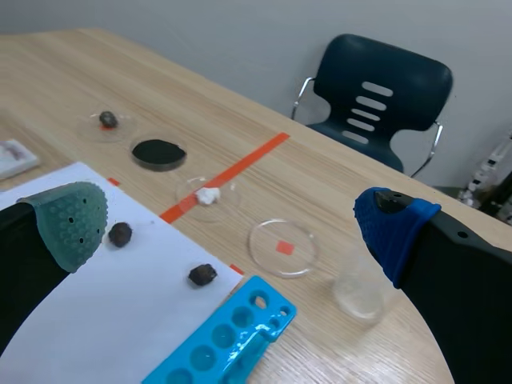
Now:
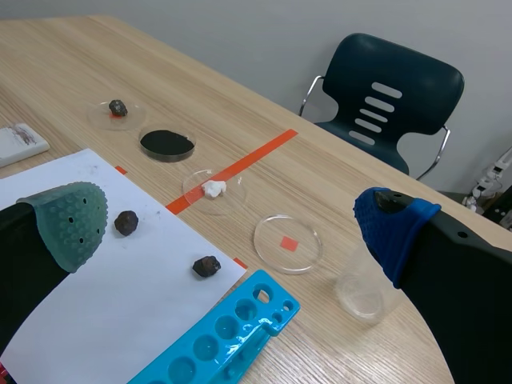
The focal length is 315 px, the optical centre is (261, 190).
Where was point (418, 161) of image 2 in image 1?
[411, 158]
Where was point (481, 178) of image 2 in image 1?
[475, 172]
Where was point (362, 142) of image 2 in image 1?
[355, 141]
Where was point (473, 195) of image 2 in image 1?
[468, 189]
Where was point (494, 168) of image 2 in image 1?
[488, 161]
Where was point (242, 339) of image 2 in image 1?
[240, 347]
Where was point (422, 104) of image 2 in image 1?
[412, 101]
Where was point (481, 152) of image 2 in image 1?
[474, 146]
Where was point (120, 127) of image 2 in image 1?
[111, 139]
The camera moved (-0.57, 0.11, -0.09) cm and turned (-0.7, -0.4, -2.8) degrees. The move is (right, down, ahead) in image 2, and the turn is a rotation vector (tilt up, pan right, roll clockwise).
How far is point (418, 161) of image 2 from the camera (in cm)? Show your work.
In image 1: (411, 158)
Lens distortion: small
Corrected for the turn = (411, 158) rotated by (0.7, 0.4, 2.8) degrees = (415, 161)
Shift in x = 415 - 418 = -3 px, too small to triangulate
Depth by eye ≈ 162.1 cm
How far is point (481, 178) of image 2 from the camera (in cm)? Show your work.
In image 1: (475, 172)
Lens distortion: small
Corrected for the turn = (475, 172) rotated by (0.7, 0.4, 2.8) degrees = (479, 179)
Shift in x = 479 - 481 = -2 px, too small to triangulate
Depth by eye ≈ 170.1 cm
